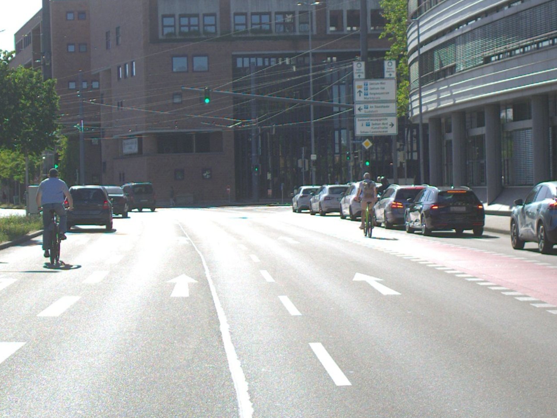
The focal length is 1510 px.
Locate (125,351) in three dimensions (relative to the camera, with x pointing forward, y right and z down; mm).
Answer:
(13916, -1411, 1299)

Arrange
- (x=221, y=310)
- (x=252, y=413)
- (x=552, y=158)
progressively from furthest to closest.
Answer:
(x=552, y=158), (x=221, y=310), (x=252, y=413)

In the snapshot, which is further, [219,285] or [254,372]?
[219,285]

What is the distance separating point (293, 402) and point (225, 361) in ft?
7.91

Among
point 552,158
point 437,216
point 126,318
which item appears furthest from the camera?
point 552,158

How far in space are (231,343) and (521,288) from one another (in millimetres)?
7633

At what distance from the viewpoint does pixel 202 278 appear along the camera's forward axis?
2381 centimetres

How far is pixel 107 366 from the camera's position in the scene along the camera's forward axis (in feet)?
41.5

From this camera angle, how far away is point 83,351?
13.9 metres

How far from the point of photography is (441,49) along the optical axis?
70240 mm

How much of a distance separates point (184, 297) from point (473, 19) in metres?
44.8

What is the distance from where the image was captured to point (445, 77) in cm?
6921

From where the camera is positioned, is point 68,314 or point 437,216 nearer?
point 68,314

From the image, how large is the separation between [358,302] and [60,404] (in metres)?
8.86

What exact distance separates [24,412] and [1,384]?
4.71 ft

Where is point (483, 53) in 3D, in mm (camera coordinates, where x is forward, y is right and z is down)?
(60704, 8163, -6178)

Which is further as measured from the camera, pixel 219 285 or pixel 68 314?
pixel 219 285

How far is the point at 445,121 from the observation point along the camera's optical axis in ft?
236

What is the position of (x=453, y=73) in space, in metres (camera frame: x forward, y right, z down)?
(66.15, 7.63, -5.87)

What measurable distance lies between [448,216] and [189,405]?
111 ft

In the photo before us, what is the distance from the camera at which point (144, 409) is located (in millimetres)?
10387

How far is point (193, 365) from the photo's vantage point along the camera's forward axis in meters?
12.9

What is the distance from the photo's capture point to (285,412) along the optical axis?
10.3m
